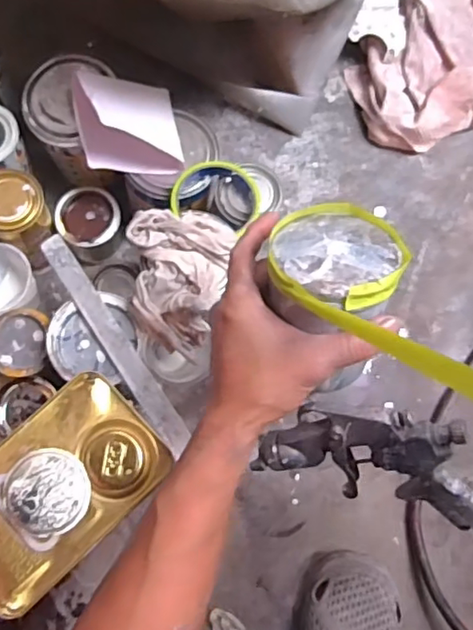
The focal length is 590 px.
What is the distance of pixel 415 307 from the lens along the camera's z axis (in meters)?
0.77

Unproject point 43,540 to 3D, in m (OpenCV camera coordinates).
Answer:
(-0.143, 0.167, 0.421)

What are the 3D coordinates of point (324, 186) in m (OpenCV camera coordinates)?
(0.116, -0.173, 0.800)

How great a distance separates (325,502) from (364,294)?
0.42 m

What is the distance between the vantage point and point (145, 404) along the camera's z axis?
57.5 cm

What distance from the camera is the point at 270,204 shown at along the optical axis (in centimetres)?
62.5

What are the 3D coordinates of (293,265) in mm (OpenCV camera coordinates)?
(34, -30, 363)

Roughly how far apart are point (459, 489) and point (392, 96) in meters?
0.57

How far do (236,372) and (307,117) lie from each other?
51.5cm

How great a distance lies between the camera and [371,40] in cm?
81.8

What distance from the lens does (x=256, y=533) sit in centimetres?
68.4

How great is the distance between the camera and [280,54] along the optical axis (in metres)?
0.77

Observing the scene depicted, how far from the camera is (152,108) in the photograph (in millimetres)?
607

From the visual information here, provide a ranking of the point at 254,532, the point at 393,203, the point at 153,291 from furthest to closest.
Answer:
the point at 393,203 → the point at 254,532 → the point at 153,291

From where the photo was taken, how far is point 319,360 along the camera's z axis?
1.196 ft

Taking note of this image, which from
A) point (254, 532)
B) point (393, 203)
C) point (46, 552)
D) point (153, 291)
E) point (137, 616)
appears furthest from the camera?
point (393, 203)

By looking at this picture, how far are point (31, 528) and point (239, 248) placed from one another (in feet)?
0.83

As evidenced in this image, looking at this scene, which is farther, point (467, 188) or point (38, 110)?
point (467, 188)

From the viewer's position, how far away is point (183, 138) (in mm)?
634

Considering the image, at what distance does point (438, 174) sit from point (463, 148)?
0.176 ft

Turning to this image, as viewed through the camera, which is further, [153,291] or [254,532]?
[254,532]

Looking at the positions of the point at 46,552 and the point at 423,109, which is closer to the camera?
the point at 46,552

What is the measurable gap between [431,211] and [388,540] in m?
0.42
